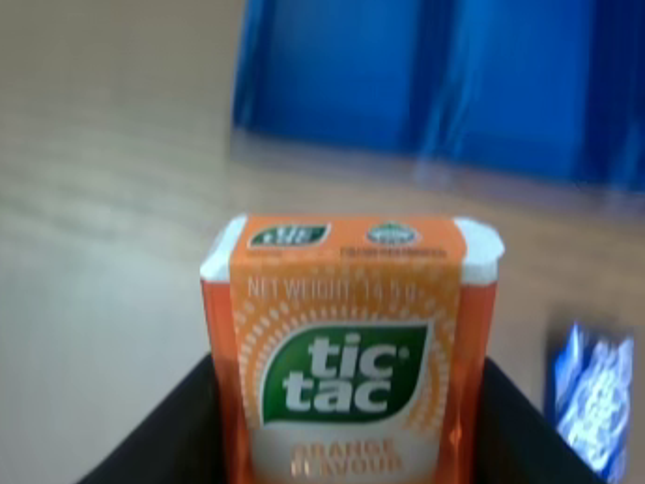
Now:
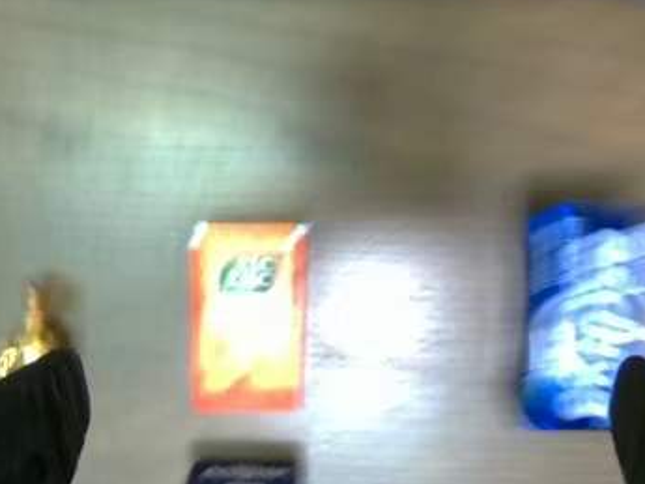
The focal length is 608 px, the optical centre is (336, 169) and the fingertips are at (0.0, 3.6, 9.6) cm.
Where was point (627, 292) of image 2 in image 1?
[614, 386]
